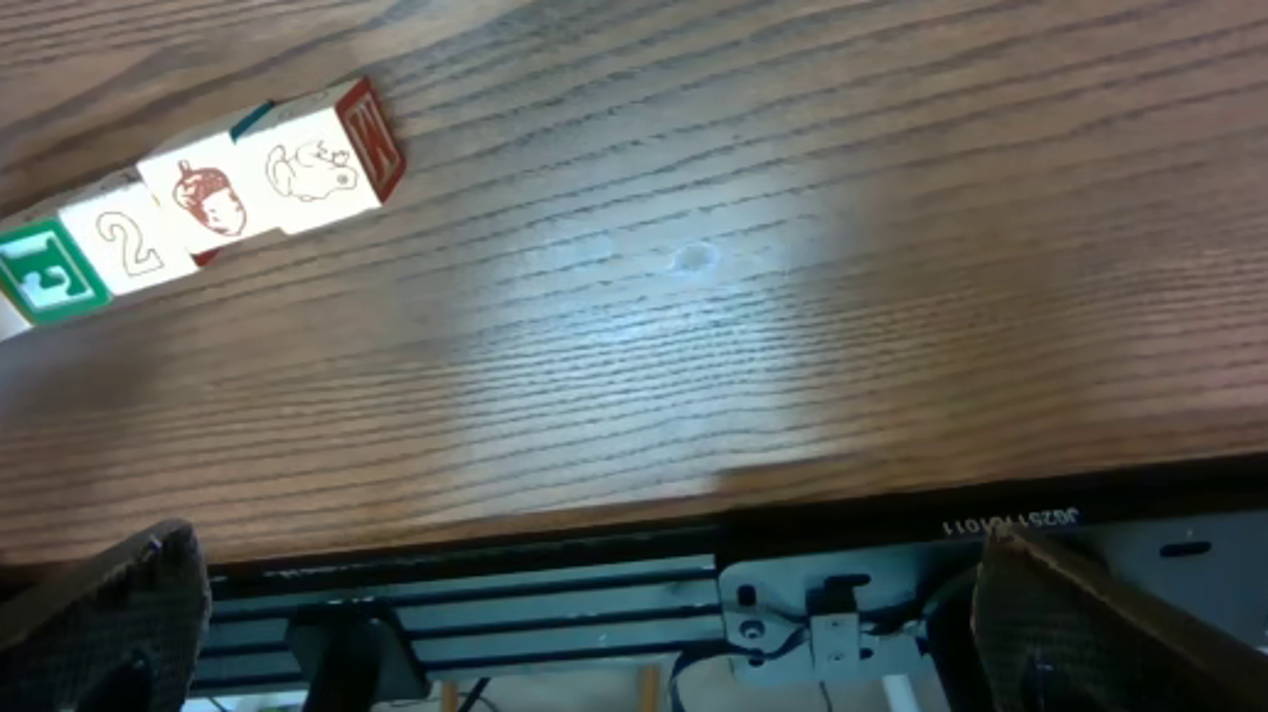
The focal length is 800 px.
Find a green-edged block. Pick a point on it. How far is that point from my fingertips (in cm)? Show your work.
Where the fingertips would meet: at (584, 566), depth ≈ 9.5 cm
Green-edged block: at (33, 259), depth ≈ 23.0 cm
Ahead = object depth - fingertip depth = 23.0 - 9.5 = 13.5 cm
Right of the fingertips ≈ -16.0 cm
Down from the fingertips ≈ -3.8 cm
Total distance = √(ahead² + right² + down²) = √(13.5² + (-16.0)² + (-3.8)²) = 21.3 cm
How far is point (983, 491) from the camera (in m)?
0.276
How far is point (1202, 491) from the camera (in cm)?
27.0
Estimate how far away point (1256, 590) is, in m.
0.271
